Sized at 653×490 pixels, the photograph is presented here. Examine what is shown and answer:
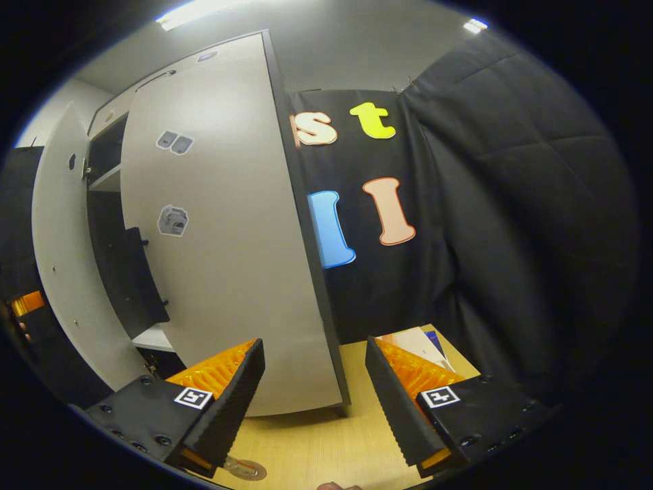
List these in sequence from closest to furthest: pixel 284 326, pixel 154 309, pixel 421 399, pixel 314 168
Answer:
pixel 421 399, pixel 154 309, pixel 284 326, pixel 314 168

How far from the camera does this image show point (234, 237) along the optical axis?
26.2 centimetres

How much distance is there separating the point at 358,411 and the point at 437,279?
0.72 metres

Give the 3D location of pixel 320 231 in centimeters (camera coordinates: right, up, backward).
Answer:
(-2.0, 5.5, -75.3)

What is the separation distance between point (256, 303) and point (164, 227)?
18.1cm

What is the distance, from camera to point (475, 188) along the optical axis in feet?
2.17

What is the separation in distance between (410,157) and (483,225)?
0.50m

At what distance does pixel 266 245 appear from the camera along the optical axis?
272mm

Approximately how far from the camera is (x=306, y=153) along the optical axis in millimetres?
815

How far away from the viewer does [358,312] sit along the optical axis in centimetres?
83.6

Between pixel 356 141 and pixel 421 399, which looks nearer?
pixel 421 399

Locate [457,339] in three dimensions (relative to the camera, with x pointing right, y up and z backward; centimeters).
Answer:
(65.9, -52.1, -83.3)

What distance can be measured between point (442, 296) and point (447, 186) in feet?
1.87

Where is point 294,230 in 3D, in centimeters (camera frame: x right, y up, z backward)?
(-4.2, 2.2, -27.7)

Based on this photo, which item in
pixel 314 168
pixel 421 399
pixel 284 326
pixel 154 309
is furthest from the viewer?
pixel 314 168

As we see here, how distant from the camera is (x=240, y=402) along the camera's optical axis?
7.6cm

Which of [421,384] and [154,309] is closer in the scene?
[421,384]

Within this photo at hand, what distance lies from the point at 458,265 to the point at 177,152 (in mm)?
1010

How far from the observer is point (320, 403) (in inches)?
13.18

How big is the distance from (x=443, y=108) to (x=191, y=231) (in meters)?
1.03

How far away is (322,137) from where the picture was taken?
32.86 inches

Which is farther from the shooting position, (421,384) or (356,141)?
(356,141)

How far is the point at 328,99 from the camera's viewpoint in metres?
0.86
